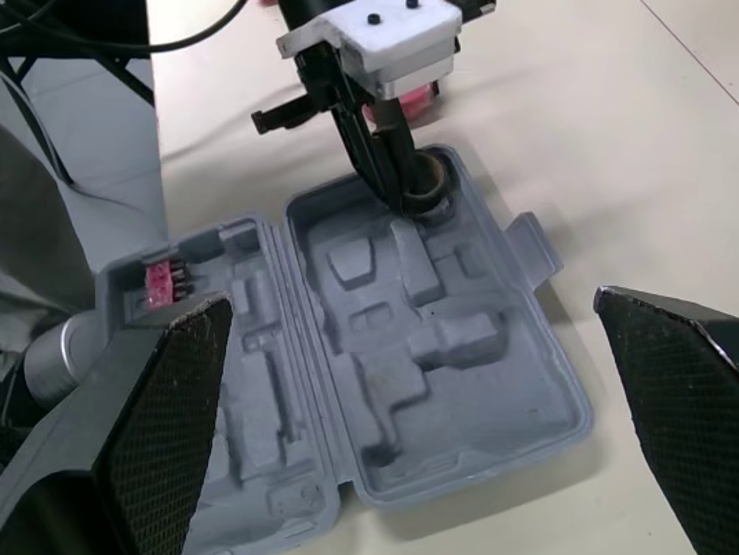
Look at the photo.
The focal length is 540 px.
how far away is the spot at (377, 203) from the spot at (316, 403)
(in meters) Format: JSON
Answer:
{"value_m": 0.137}
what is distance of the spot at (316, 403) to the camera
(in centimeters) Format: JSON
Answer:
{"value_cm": 28.3}
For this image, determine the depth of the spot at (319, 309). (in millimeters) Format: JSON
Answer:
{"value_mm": 314}
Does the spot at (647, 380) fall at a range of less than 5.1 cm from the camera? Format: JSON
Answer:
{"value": false}
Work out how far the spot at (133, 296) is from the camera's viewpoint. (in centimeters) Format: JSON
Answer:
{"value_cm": 36.0}
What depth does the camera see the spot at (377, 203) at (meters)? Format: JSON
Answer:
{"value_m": 0.351}
